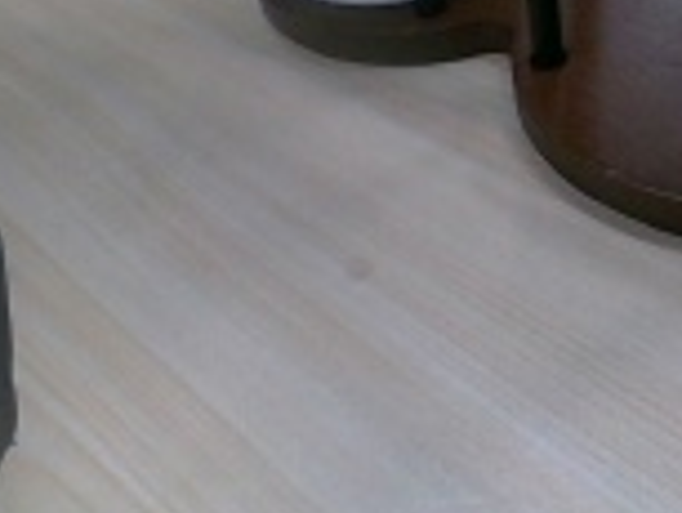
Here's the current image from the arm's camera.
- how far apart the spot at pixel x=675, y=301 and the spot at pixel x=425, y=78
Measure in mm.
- 89 millimetres
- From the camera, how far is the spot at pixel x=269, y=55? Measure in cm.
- 26.4 centimetres
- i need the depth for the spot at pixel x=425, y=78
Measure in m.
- 0.242 metres
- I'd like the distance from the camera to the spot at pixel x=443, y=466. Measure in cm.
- 16.9 centimetres
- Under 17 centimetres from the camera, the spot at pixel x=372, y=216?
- No
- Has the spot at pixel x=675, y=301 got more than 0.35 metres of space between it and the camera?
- No
